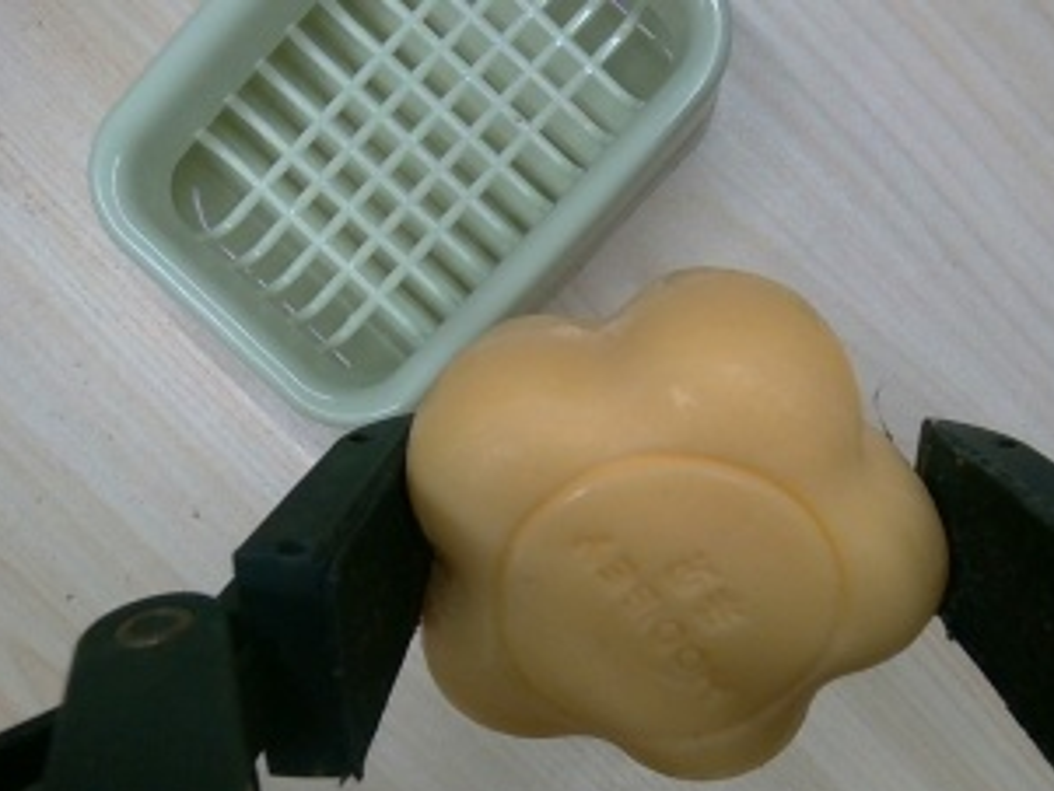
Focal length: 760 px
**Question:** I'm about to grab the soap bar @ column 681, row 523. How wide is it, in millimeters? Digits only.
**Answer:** 57

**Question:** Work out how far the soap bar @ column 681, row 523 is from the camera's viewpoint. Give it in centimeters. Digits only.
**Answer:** 7.3

